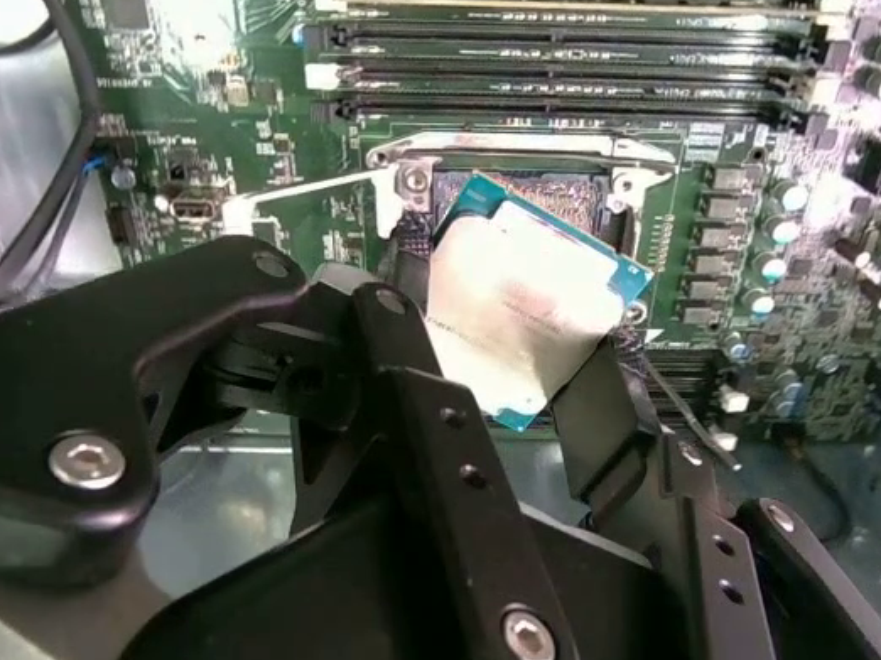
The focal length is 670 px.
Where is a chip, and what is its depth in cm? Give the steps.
Position in the image: (124, 4)
Edges: (103, 9), (147, 9)
Apparent span = 147 − 103 = 44 px
Real span ≈ 1.3 cm
Distance from the camera = focal length × real span / apparent span = 670 × 1.3 / 44 = 19.8 cm
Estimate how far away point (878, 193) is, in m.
0.218
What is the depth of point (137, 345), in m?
0.076
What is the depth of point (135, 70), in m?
0.208
